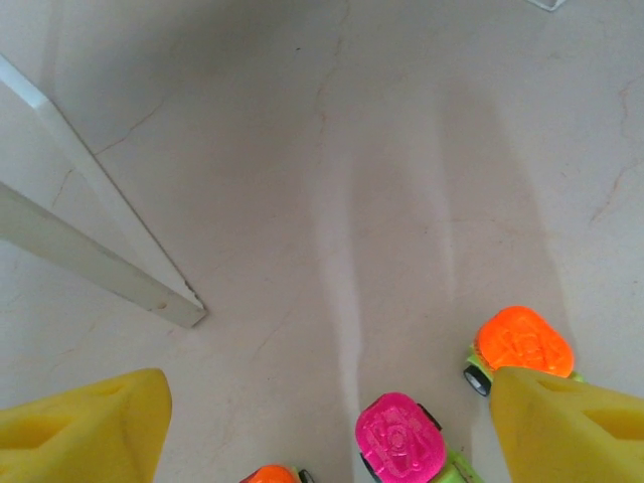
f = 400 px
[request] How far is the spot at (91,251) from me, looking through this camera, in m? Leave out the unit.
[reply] 0.117
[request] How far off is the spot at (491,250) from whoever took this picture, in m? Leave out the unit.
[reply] 0.187
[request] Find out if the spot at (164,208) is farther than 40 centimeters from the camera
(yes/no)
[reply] no
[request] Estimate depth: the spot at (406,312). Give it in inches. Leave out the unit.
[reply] 7.1
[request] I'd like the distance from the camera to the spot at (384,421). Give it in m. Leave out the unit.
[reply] 0.133
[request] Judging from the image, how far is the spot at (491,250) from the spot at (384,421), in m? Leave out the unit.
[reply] 0.098
